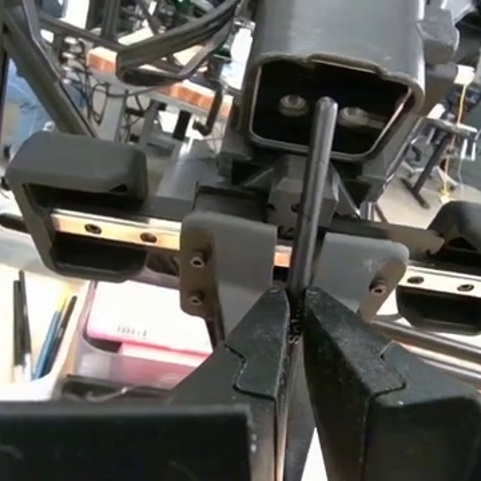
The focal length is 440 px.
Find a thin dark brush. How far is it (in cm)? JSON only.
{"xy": [306, 201], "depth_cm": 10.4}
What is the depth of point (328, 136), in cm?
10.2
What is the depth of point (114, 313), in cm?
33.6
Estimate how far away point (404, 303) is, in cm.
18.4
